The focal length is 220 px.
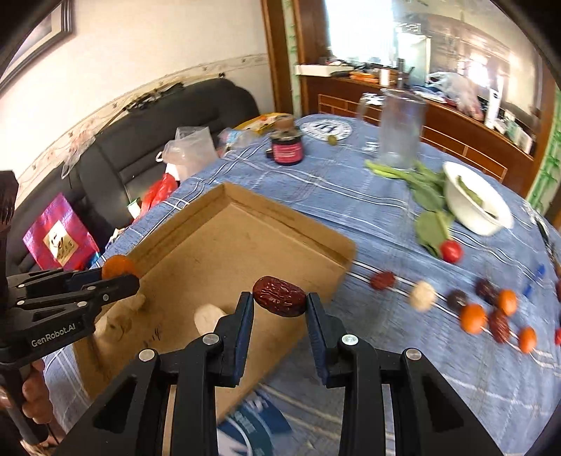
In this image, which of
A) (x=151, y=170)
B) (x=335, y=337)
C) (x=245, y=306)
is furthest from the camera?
(x=151, y=170)

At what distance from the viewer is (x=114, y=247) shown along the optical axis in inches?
10.68

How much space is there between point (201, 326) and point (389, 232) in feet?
0.737

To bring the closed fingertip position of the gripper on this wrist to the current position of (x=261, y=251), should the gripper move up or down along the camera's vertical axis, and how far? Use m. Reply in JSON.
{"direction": "up", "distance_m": 0.025}

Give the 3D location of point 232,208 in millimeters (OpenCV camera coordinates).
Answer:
(-64, -49, 308)

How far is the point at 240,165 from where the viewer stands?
14.64 inches

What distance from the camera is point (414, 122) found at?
0.254m

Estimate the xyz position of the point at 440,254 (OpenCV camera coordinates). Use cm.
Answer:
(19.5, 1.5, 20.4)

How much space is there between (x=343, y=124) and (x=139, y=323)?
1.887 ft

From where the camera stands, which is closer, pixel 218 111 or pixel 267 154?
pixel 267 154

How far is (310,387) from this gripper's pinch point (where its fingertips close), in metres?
0.094

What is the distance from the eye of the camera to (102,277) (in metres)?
0.139

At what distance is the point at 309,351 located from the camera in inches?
6.82

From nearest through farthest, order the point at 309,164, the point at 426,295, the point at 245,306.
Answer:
the point at 245,306 → the point at 426,295 → the point at 309,164

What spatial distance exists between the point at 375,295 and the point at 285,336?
0.100 m

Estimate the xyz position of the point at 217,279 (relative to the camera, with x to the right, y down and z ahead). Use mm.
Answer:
(-66, 42, 229)

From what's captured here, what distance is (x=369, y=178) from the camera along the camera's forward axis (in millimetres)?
329

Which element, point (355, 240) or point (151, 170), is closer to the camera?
point (355, 240)

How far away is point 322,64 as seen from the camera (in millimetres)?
807

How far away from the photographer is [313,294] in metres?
0.115

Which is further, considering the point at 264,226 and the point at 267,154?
the point at 267,154

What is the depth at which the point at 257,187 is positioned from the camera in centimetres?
33.4

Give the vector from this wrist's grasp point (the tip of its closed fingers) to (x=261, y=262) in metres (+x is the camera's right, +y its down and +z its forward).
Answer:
(-0.018, -0.013, 0.110)

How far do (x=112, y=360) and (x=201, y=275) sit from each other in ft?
0.518

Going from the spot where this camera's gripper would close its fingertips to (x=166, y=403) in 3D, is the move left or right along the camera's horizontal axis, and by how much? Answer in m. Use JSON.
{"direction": "left", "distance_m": 0.043}

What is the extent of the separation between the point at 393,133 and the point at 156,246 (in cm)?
39.9

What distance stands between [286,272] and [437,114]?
84.3 centimetres
